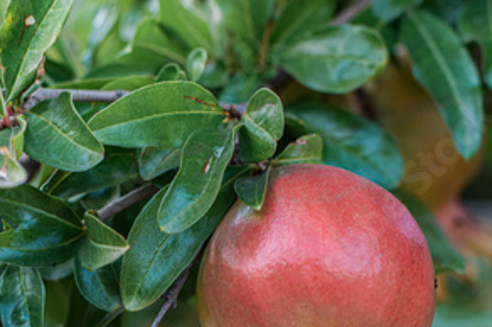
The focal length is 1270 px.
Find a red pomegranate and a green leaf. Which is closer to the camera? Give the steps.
Red pomegranate: at (315, 317), depth ≈ 33.6 cm
Green leaf: at (447, 76), depth ≈ 44.8 cm
Comparison: 33.6 < 44.8
Closer to the camera: red pomegranate
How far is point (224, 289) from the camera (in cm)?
34.5
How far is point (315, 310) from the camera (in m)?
0.34
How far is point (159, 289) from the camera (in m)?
0.35
